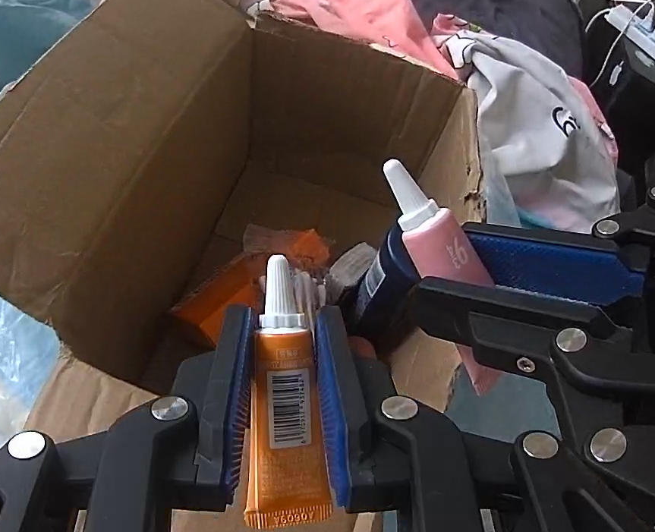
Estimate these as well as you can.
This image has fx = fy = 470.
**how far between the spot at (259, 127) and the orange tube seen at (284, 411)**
30.6 centimeters.

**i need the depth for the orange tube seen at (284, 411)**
10.8 centimeters.

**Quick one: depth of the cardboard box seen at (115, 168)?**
20.2 centimeters.

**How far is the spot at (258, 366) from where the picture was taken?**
11.1 centimeters.

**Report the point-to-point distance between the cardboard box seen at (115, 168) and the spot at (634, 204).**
86.2 centimeters.

